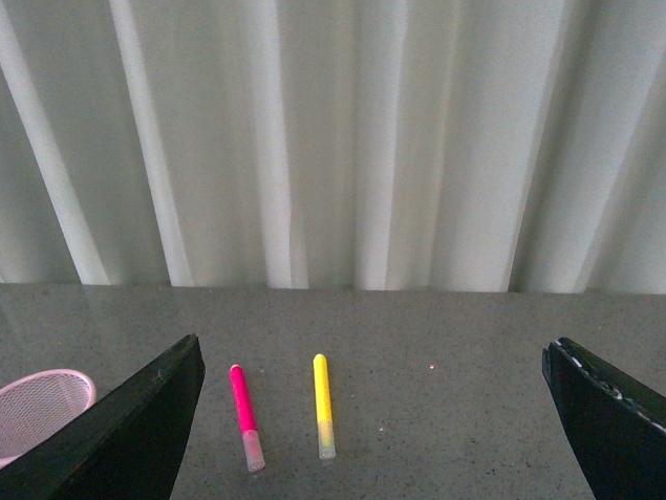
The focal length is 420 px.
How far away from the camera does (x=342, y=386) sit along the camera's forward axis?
18.53 inches

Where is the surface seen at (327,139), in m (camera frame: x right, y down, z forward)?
(-0.007, -0.149, 0.568)

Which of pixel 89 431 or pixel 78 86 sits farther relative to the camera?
pixel 78 86

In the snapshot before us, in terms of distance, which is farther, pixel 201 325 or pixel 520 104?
pixel 201 325

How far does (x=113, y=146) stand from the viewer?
59.4 cm

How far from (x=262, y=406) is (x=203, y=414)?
0.062 metres

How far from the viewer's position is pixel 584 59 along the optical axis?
50.5 cm

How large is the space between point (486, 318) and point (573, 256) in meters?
0.165

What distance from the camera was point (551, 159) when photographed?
570mm

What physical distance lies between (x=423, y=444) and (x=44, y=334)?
0.504m

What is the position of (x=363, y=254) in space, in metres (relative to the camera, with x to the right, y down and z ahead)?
(0.046, 0.006, 0.631)

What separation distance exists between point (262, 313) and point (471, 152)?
14.24 inches

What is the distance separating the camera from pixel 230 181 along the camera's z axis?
0.616 metres

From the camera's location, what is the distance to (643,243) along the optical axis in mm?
612

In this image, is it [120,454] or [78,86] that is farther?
[78,86]

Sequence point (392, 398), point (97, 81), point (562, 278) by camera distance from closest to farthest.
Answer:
point (392, 398)
point (97, 81)
point (562, 278)

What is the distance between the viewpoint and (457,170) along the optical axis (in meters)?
0.577

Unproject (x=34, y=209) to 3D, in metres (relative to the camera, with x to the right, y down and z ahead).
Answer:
(-0.467, -0.064, 0.647)

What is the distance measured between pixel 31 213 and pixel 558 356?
2.510ft

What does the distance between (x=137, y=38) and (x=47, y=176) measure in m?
0.239

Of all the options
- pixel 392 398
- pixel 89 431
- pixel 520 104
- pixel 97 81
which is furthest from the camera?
pixel 97 81

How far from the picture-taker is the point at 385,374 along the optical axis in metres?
0.486

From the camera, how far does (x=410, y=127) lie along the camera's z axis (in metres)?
0.530
